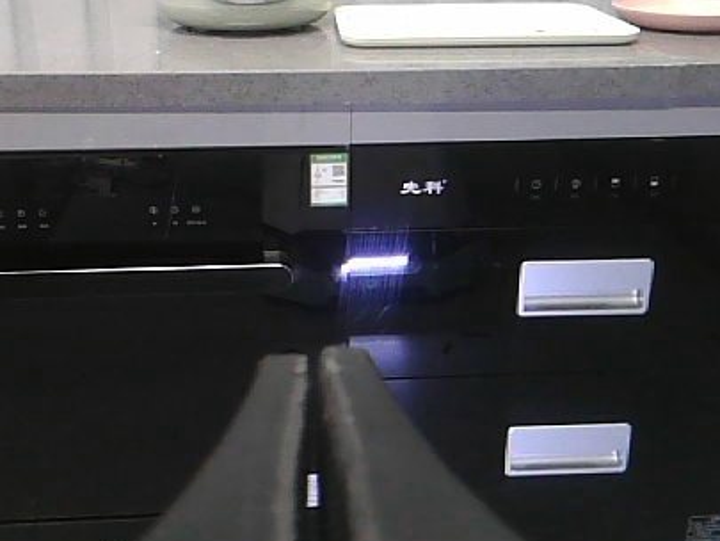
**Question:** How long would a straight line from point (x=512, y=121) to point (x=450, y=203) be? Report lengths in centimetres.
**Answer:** 11.9

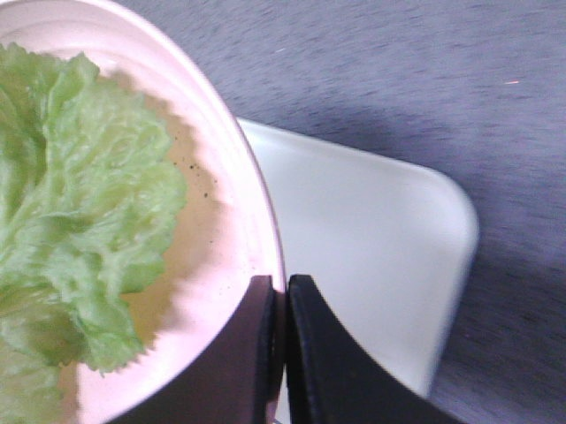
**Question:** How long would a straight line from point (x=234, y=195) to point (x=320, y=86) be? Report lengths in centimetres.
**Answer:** 20.1

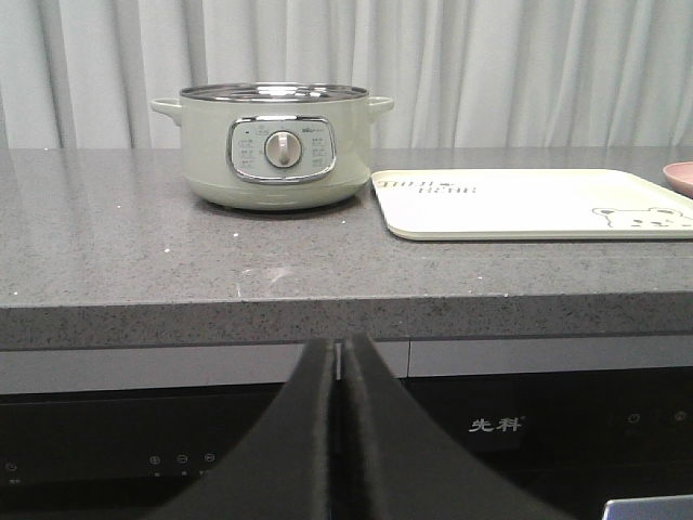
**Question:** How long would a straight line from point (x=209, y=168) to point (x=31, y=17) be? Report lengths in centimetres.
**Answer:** 60.0

